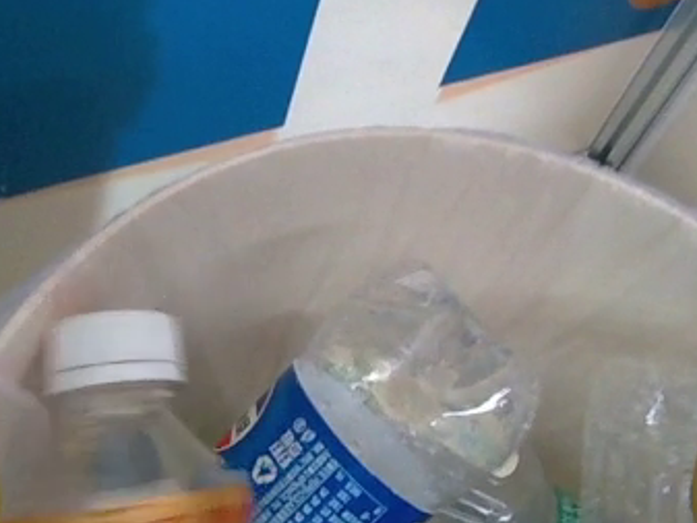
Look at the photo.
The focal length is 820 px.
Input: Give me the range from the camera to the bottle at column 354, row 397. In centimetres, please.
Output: 21.5
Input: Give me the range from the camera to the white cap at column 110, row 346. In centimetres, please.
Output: 18.0
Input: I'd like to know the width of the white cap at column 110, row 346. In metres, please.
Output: 0.015
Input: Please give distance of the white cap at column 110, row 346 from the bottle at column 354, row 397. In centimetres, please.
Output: 6.9
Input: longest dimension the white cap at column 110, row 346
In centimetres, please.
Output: 2.9
